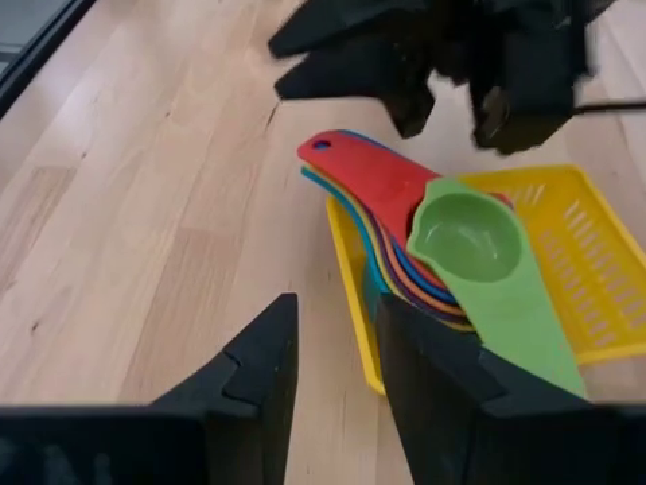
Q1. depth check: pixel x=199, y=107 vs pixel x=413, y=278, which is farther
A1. Pixel x=199, y=107

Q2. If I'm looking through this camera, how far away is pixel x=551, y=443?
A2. 4.6cm

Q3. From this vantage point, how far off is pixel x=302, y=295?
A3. 26.0cm

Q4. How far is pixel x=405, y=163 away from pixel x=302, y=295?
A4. 9.7cm

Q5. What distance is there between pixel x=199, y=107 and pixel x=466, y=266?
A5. 26.5cm

